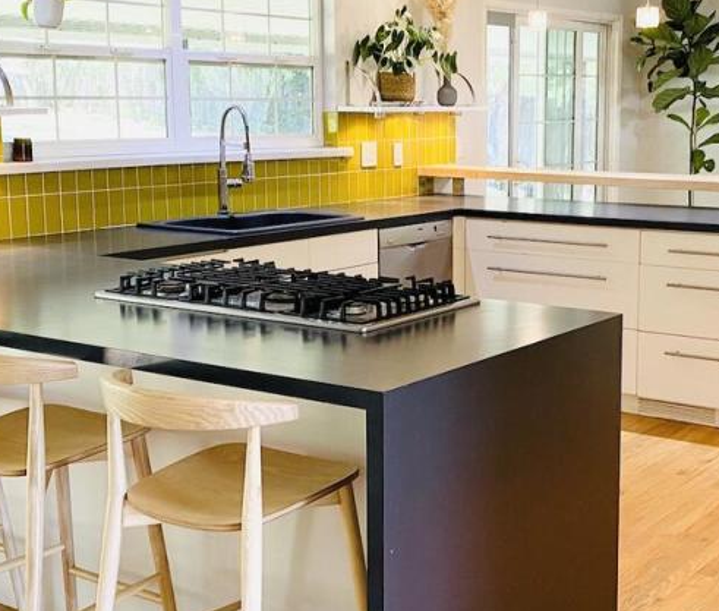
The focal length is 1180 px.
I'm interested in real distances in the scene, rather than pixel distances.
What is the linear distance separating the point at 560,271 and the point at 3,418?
9.48 ft

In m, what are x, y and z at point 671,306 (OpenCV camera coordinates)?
(1.31, 0.01, 4.86)

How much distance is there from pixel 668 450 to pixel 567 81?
389cm

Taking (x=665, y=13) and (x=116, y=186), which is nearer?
(x=116, y=186)

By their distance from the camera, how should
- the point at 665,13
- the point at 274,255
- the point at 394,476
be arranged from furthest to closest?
the point at 665,13 > the point at 274,255 > the point at 394,476

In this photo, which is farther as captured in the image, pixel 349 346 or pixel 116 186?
pixel 116 186

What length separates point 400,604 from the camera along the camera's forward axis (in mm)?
2147

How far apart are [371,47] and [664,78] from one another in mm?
3059

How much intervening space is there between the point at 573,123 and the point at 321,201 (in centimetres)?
292

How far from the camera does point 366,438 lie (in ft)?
7.03

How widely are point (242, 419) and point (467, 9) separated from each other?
16.2 feet

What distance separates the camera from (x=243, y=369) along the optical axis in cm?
224

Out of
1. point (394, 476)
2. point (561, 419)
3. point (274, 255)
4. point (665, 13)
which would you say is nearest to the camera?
point (394, 476)

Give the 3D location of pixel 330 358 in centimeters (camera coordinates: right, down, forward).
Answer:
(-6, 10, 231)

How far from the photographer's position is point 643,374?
16.5 feet

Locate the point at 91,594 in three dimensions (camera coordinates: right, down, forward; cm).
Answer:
(-68, 73, 305)

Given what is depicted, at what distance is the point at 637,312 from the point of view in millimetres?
4963

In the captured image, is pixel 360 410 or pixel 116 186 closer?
pixel 360 410

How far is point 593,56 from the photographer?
8.10m

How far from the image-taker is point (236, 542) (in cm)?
273

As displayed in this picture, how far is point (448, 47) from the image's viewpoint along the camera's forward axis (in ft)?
20.8

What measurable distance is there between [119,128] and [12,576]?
88.9 inches

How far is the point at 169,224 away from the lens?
15.6 feet
